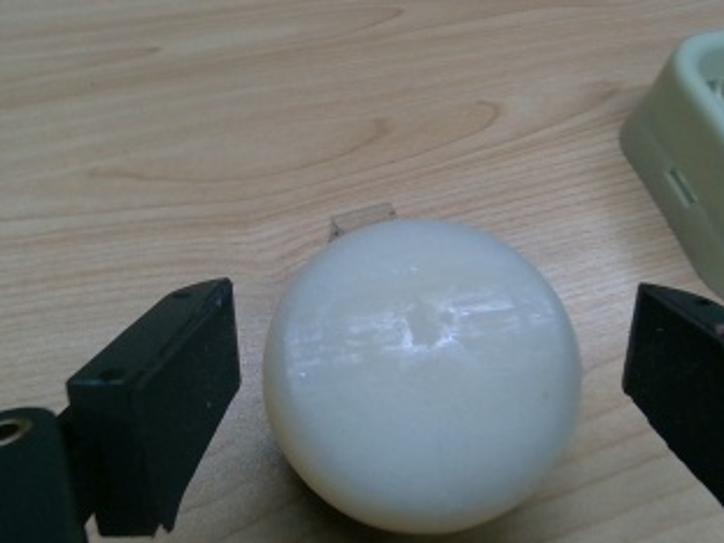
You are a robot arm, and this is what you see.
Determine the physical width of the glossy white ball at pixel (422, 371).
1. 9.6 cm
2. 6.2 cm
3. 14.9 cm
2
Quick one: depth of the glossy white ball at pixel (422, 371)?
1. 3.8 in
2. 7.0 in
1
